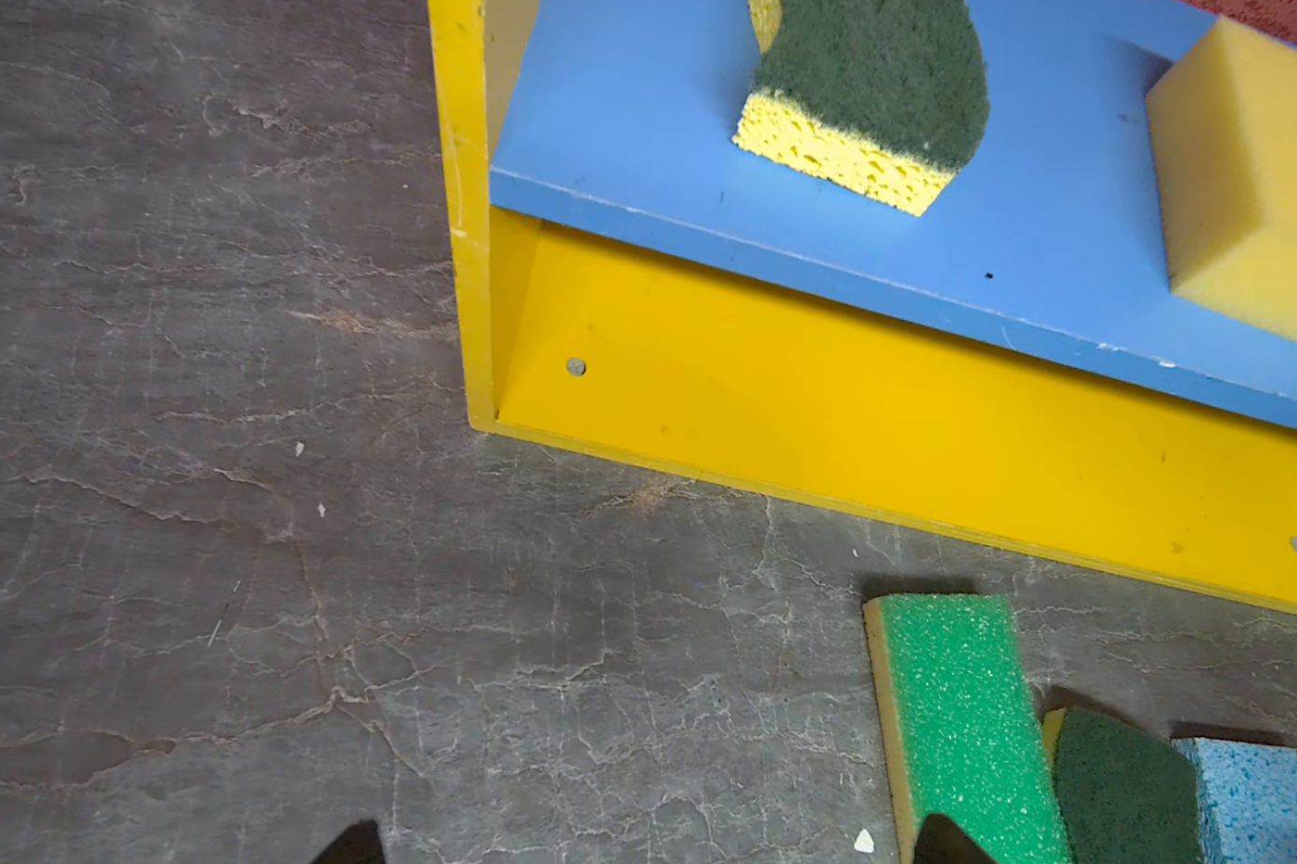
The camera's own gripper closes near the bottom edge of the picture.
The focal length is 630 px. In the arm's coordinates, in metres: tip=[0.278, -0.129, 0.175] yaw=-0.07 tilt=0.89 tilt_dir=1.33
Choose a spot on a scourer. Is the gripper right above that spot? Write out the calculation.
Scourer: pixel (954, 704)
Going straight down, the gripper lands at: (551, 816)
Gap right in the picture ≈ 0.171 m
Gap up in the picture ≈ 0.039 m
Picture right, in the arm's axes = (cos(yaw), sin(yaw)) = (cos(-0.07), sin(-0.07)) = (0.998, -0.070)
Picture up, in the arm's axes = (-sin(yaw), cos(yaw)) = (0.070, 0.998)
Move = gap right × picture right + gap up × picture up = 0.171 × (0.998, -0.070) + 0.039 × (0.070, 0.998) = (0.173, 0.027) m
Target = tip + move = (0.278, -0.129) + (0.173, 0.027) = (0.451, -0.102) m
Distance to move = √(0.173² + 0.027²) = 0.175 m
Lined up (within 0.02 m)? 0.175 ≥ 0.02, so no
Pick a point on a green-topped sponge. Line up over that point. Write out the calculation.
Green-topped sponge: pixel (1127, 785)
Going straight down, the gripper lands at: (551, 816)
Gap right in the picture ≈ 0.247 m
Gap up in the picture ≈ 0.007 m
Picture right, in the arm's axes = (cos(yaw), sin(yaw)) = (cos(-0.07), sin(-0.07)) = (0.998, -0.070)
Picture up, in the arm's axes = (-sin(yaw), cos(yaw)) = (0.070, 0.998)
Move = gap right × picture right + gap up × picture up = 0.247 × (0.998, -0.070) + 0.007 × (0.070, 0.998) = (0.247, -0.010) m
Target = tip + move = (0.278, -0.129) + (0.247, -0.010) = (0.525, -0.139) m
Distance to move = √(0.247² + (-0.010)²) = 0.247 m
Lined up before moving (within 0.02 m)? 0.247 ≥ 0.02, so no
